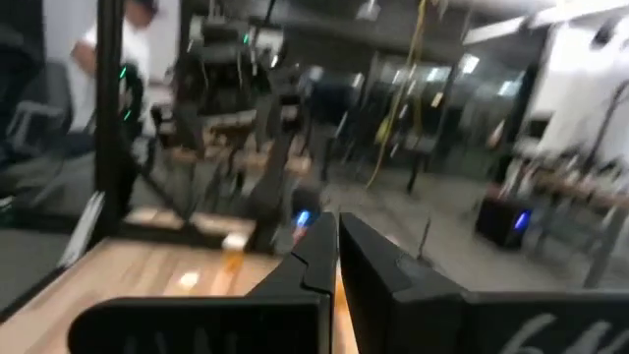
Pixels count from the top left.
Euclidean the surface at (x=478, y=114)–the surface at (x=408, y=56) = 106 cm
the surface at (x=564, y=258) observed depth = 254 cm
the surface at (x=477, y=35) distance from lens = 347 cm
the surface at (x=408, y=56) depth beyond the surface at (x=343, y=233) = 328 cm
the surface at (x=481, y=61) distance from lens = 351 cm
